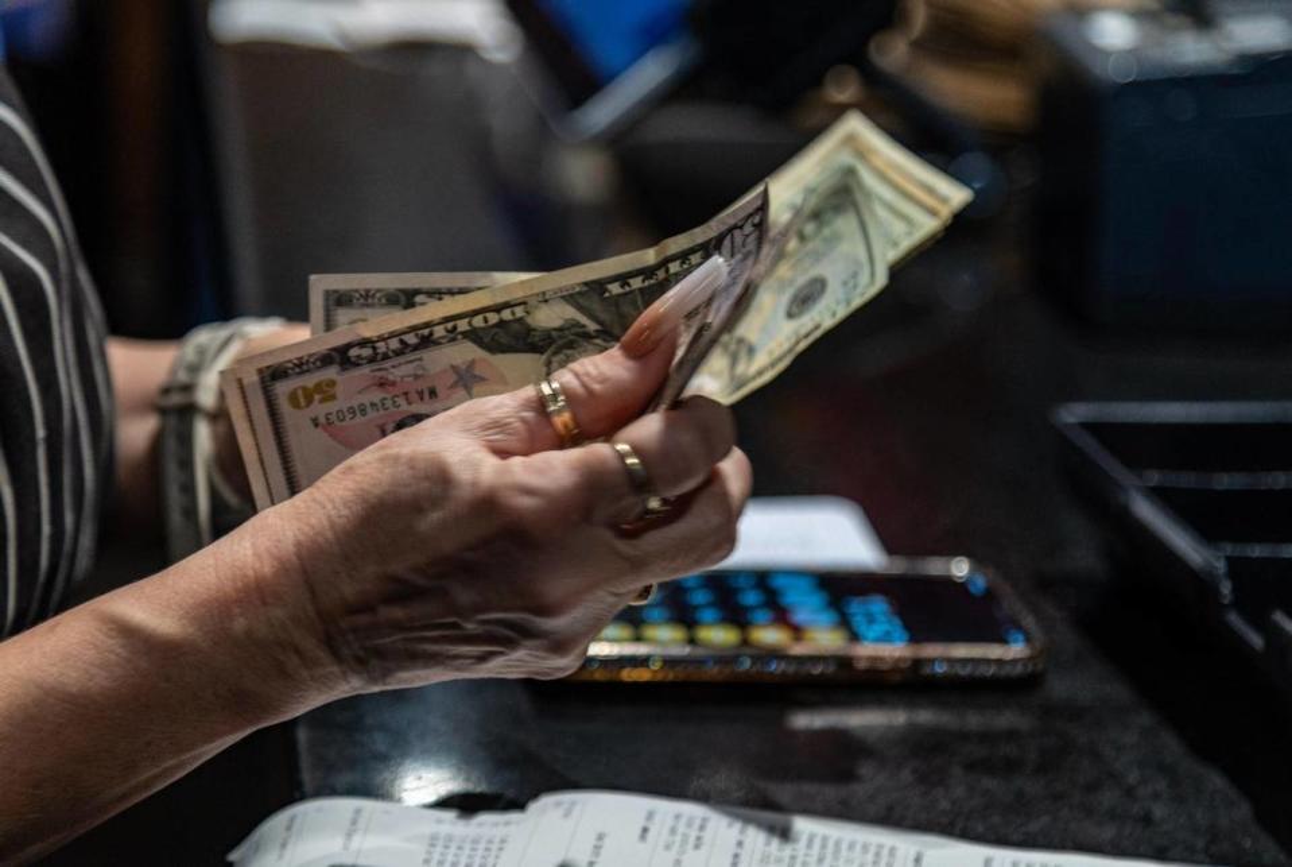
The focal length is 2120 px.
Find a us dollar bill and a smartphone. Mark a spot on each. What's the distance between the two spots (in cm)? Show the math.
Us dollar bill: pixel (469, 349), depth ≈ 52.5 cm
Smartphone: pixel (823, 626), depth ≈ 62.5 cm
Offset in the image plane ≈ 12.4 cm
Depth offset = 62.5 - 52.5 = 10.0 cm
Total distance = sqrt(offset in the image plane^2 + depth offset^2) = sqrt(12.4^2 + 10.0^2) = 15.9 cm
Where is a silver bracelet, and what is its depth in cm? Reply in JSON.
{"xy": [191, 438], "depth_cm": 64.3}
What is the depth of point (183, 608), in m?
0.477
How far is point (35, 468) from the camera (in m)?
0.560
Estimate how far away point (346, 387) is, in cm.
52.7
